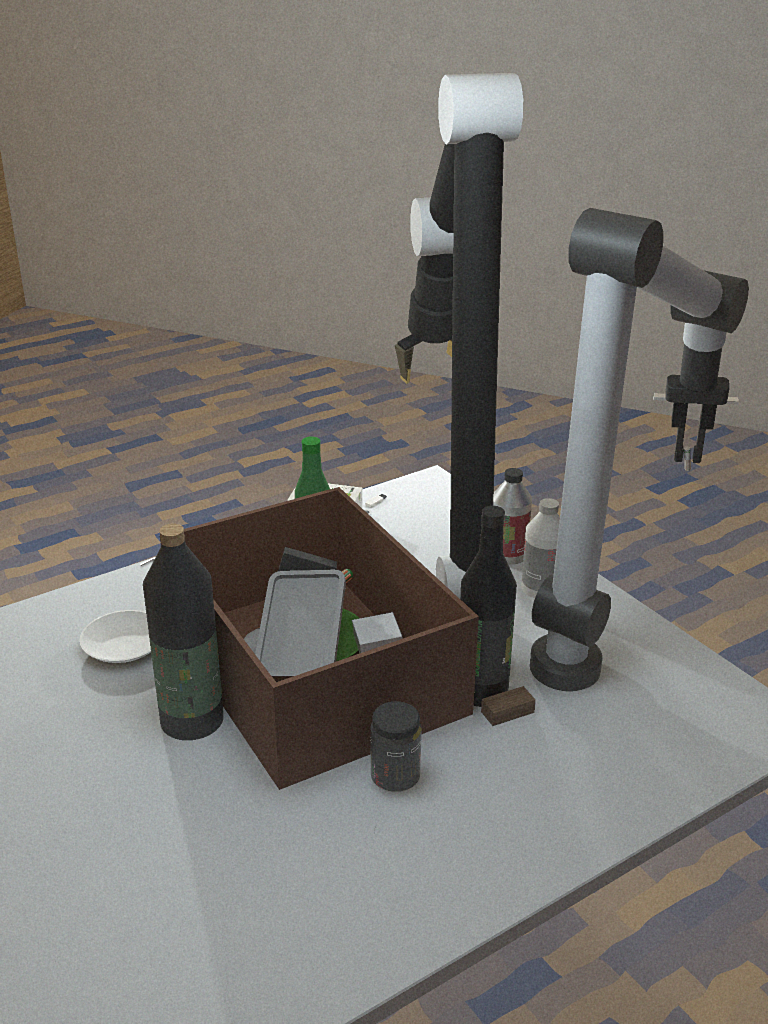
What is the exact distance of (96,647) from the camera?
1707 mm

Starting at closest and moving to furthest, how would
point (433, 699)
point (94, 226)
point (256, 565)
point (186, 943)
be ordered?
point (186, 943), point (433, 699), point (256, 565), point (94, 226)

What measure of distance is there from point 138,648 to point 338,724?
0.40 m

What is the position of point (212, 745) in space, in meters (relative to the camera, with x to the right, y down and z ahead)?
(-0.233, 0.317, 1.533)

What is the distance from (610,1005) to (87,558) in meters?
2.05

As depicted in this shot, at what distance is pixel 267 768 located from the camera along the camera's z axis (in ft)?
4.87

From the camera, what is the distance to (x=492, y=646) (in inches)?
60.97

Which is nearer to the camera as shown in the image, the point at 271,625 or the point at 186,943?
the point at 186,943

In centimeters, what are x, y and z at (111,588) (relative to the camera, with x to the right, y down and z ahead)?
(-44.7, 12.5, 185.2)

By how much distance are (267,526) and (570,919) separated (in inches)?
45.05

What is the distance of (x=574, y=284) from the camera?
13.963ft

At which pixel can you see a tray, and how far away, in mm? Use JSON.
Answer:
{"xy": [300, 621], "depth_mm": 1586}

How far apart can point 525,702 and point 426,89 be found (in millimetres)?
3120

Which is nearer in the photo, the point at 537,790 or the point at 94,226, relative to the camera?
the point at 537,790

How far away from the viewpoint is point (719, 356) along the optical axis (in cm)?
169.6

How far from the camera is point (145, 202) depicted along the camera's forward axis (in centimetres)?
481.4

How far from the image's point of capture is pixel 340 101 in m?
4.27

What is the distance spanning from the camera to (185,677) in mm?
1485
